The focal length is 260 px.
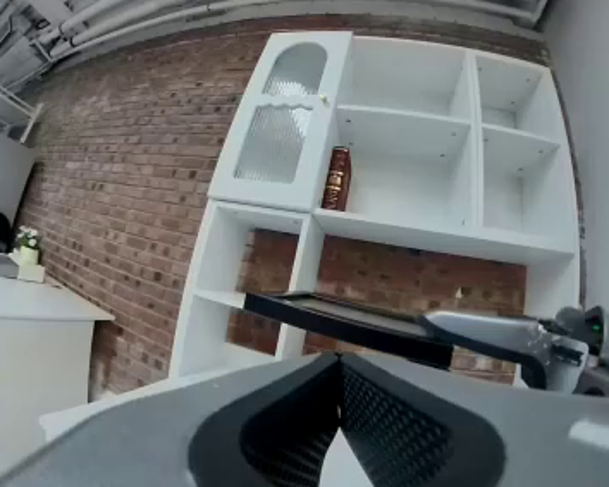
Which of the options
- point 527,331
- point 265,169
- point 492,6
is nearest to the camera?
point 527,331

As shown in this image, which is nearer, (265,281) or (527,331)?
(527,331)

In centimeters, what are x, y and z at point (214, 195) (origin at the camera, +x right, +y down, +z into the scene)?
(-24.6, -12.8, 68.8)

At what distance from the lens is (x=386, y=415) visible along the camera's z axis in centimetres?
7.4

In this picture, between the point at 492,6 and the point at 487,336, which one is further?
the point at 492,6

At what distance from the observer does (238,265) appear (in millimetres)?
872

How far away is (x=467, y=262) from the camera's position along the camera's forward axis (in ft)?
2.57

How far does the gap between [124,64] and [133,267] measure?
64.73 inches

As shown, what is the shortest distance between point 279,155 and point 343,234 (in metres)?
0.31

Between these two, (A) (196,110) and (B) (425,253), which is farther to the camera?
(A) (196,110)

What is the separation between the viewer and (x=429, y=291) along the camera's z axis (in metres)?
0.80

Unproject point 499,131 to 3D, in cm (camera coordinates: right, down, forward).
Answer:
(53.0, -30.7, 55.5)

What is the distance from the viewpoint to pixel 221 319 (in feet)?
2.68

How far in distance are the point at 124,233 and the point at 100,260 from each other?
21.3 centimetres

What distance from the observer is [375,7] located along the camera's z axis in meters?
1.10

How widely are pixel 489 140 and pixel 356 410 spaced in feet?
2.65

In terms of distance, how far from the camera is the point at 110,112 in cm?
143.4

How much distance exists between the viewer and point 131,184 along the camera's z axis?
122.0 cm

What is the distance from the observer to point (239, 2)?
115.9 centimetres

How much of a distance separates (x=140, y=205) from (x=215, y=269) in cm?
73.5

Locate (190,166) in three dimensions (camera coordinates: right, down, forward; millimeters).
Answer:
(-536, -352, 1143)

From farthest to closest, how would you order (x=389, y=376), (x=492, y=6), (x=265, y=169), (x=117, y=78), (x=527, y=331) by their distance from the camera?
(x=117, y=78) > (x=492, y=6) > (x=265, y=169) > (x=527, y=331) > (x=389, y=376)

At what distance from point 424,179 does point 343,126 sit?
33.1 centimetres
